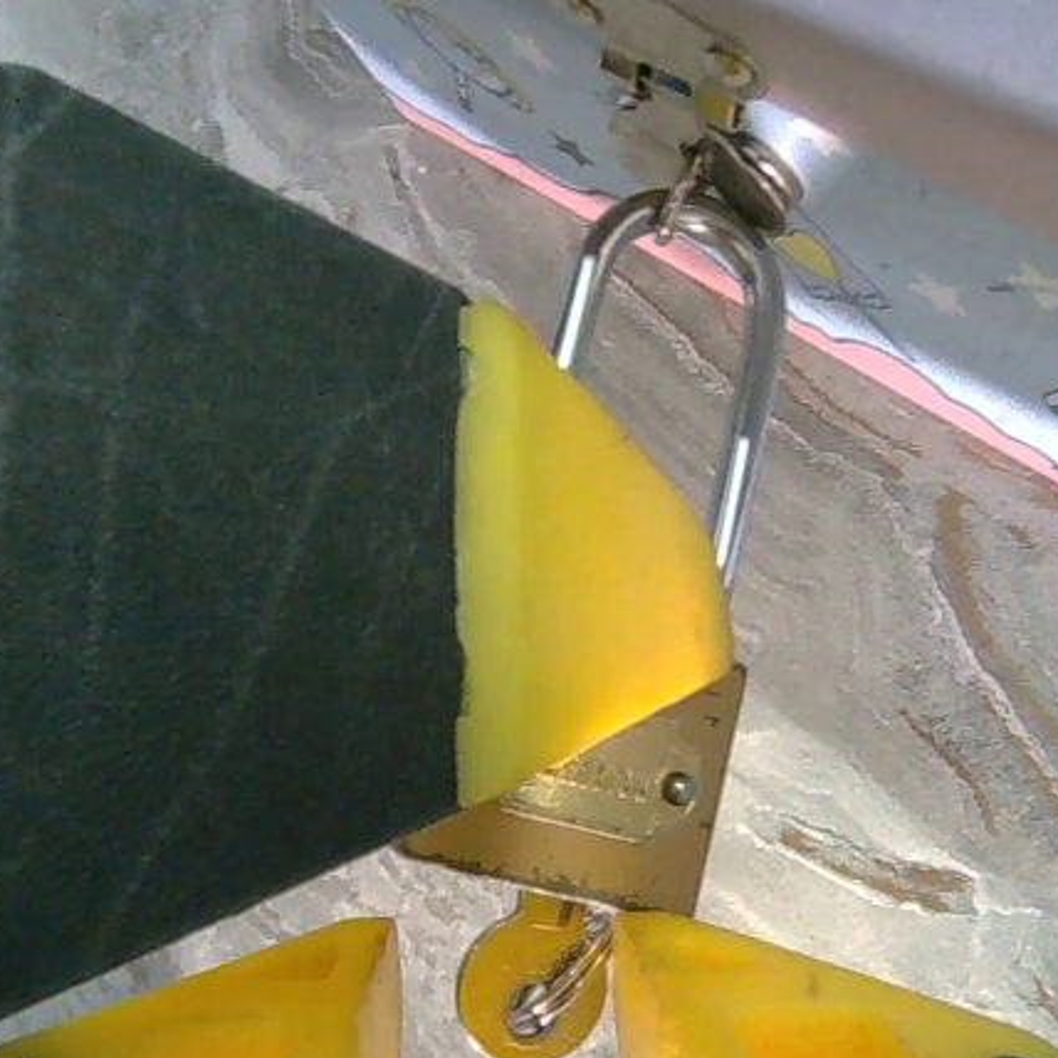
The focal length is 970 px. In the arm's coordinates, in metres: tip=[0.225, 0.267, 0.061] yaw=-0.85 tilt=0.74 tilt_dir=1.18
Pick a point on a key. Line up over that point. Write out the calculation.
Key: pixel (535, 997)
Spot straight below the gripper: (531, 951)
Offset right in the image ~ 0.000 m
Offset up in the image ~ -0.005 m
Image right, in the arm's axes = (cos(yaw), sin(yaw)) = (cos(-0.85), sin(-0.85)) = (0.660, -0.751)
Image up, in the arm's axes = (-sin(yaw), cos(yaw)) = (0.751, 0.660)
Move = offset right * image right + offset up * image up = 0.000 * (0.660, -0.751) + (-0.005) * (0.751, 0.660) = (-0.004, -0.003) m
Target = tip + move = (0.225, 0.267) + (-0.004, -0.003) = (0.221, 0.264) m
Length of the move = sqrt((-0.004)**2 + (-0.003)**2) = 0.005 m
Lined up to begin with (within 0.02 m)? 0.005 < 0.02, so yes
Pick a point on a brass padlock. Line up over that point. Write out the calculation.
Brass padlock: pixel (609, 804)
Spot straight below the gripper: (531, 951)
Offset right in the image ~ 0.012 m
Offset up in the image ~ 0.015 m
Image right, in the arm's axes = (cos(yaw), sin(yaw)) = (cos(-0.85), sin(-0.85)) = (0.660, -0.751)
Image up, in the arm's axes = (-sin(yaw), cos(yaw)) = (0.751, 0.660)
Move = offset right * image right + offset up * image up = 0.012 * (0.660, -0.751) + 0.015 * (0.751, 0.660) = (0.019, 0.001) m
Target = tip + move = (0.225, 0.267) + (0.019, 0.001) = (0.244, 0.268) m
Length of the move = sqrt(0.019**2 + 0.001**2) = 0.019 m
Lined up to begin with (within 0.02 m)? 0.019 < 0.02, so yes
